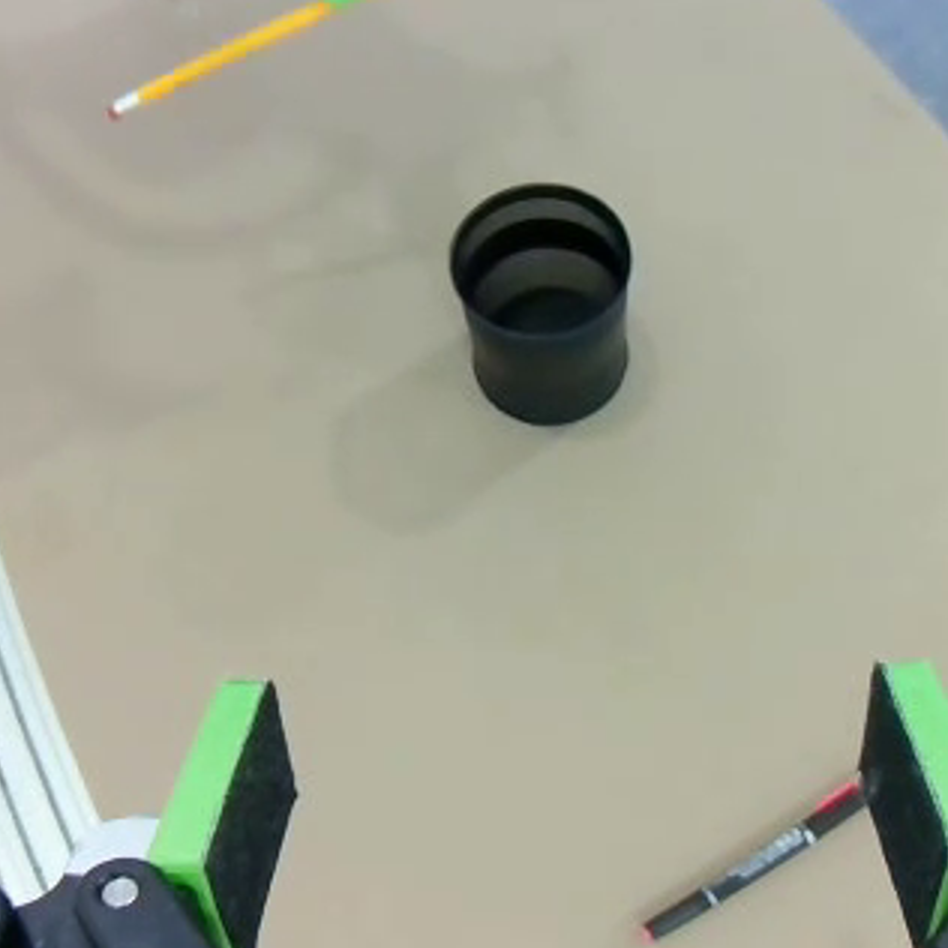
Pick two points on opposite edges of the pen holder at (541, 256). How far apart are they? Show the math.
True size ≈ 12.0 cm
Edges: (541, 184), (541, 424)
Size in the image = 424 - 184 = 240 px
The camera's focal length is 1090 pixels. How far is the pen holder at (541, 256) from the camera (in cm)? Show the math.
Depth = focal length × true size / size in the image = 1090 × 12.0 / 240 = 54.5 cm
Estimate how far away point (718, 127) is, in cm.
63.6
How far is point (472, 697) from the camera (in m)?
0.503
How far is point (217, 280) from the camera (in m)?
0.606
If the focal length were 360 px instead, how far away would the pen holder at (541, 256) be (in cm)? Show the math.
Depth = focal length × true size / size in the image = 360 × 12.0 / 240 = 18.0 cm
